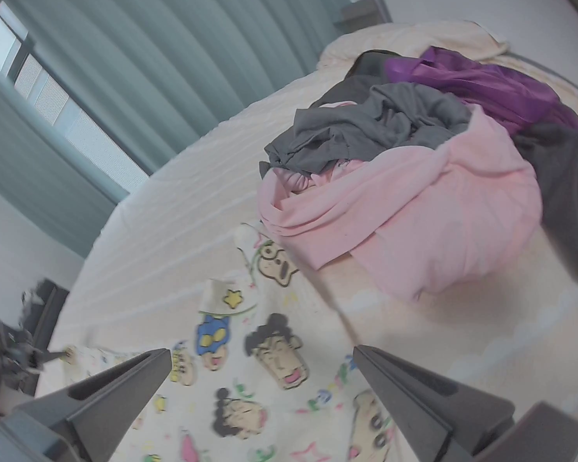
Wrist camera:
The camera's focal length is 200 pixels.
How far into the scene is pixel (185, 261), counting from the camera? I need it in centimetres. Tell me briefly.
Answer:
30.1cm.
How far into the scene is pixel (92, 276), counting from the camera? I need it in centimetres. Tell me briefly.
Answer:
52.1cm.
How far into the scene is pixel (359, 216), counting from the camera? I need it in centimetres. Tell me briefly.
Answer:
16.7cm.
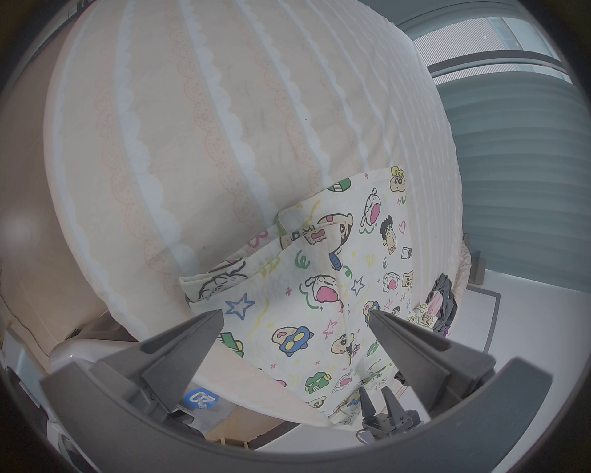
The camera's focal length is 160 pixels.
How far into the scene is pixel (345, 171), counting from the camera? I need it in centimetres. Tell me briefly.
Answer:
17.8cm.
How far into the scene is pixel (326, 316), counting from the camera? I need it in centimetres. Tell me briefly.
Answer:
17.5cm.
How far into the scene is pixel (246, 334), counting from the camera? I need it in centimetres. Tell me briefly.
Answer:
12.6cm.
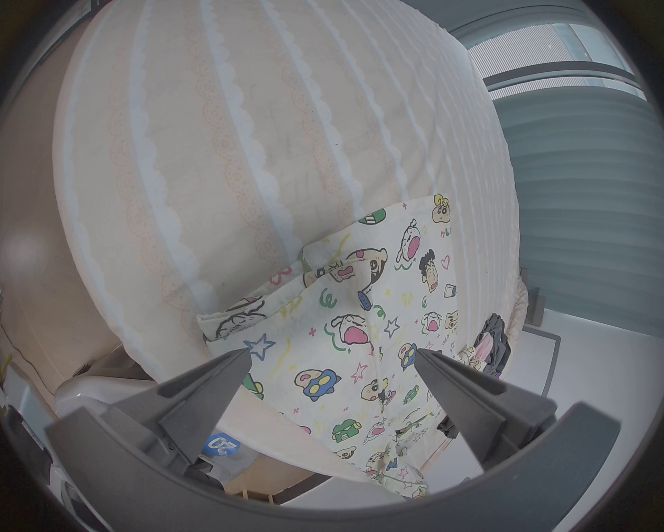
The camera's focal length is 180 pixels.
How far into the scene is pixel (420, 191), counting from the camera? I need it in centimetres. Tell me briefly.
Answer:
21.9cm.
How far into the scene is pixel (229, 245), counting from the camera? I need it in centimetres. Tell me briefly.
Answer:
11.9cm.
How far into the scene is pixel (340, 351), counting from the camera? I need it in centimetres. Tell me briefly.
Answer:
16.9cm.
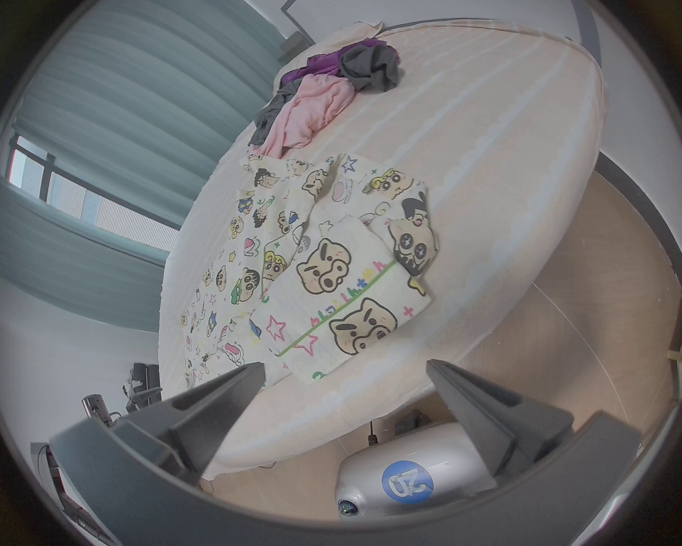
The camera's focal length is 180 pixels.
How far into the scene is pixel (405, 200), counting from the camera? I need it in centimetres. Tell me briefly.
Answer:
15.2cm.
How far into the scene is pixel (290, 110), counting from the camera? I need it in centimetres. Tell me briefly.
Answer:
29.6cm.
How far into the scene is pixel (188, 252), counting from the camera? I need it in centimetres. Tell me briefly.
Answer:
64.3cm.
